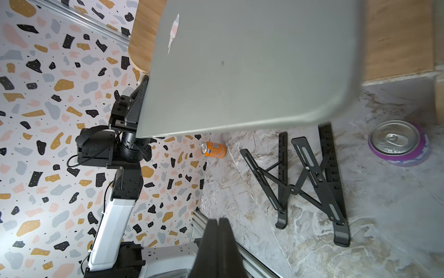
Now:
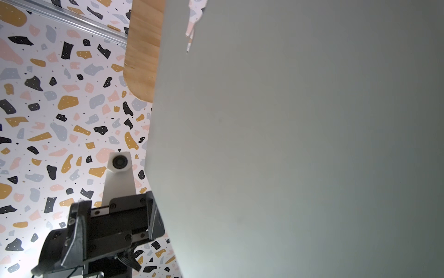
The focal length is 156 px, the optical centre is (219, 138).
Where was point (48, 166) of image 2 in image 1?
[38, 141]
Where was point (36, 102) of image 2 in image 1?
[34, 81]
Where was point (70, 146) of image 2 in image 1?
[61, 125]
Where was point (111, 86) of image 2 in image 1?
[105, 75]
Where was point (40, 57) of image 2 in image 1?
[43, 44]
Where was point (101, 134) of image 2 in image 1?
[92, 117]
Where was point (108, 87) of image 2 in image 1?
[102, 76]
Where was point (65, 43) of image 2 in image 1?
[67, 35]
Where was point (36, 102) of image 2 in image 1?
[34, 82]
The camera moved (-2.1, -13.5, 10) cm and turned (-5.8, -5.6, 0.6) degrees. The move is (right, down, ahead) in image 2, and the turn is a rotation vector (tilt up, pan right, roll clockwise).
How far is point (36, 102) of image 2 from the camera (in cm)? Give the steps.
Same point in image 1: (34, 82)
Lens distortion: small, but non-square pixels can throw off triangulation
Estimated depth ≈ 50.9 cm
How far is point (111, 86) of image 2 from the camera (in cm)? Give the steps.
Same point in image 1: (105, 75)
Lens distortion: small, but non-square pixels can throw off triangulation
Estimated depth ≈ 59.6 cm
